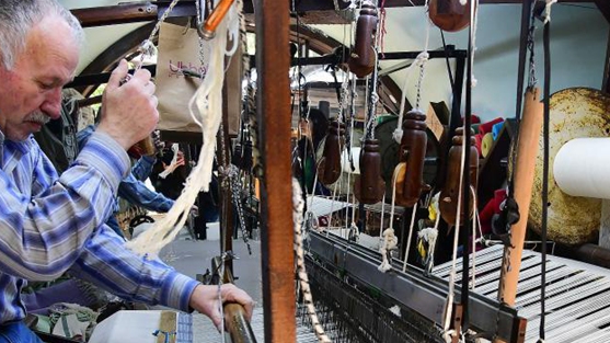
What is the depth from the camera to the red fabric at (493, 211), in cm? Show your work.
Edges: (503, 188), (483, 234)
True size across the view ≈ 28.3 cm
Size in pixels = √((503 − 483)² + (234 − 188)²) = 50 px
Focal length ≈ 540 px
Distance = focal length × true size / size in pixels = 540 × 28.3 / 50 = 305.6 cm
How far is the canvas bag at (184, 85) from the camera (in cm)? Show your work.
Edges: (188, 26), (188, 133)
True size across the view ≈ 28.3 cm
Size in pixels = 133 − 26 = 107 px
Distance = focal length × true size / size in pixels = 540 × 28.3 / 107 = 142.8 cm
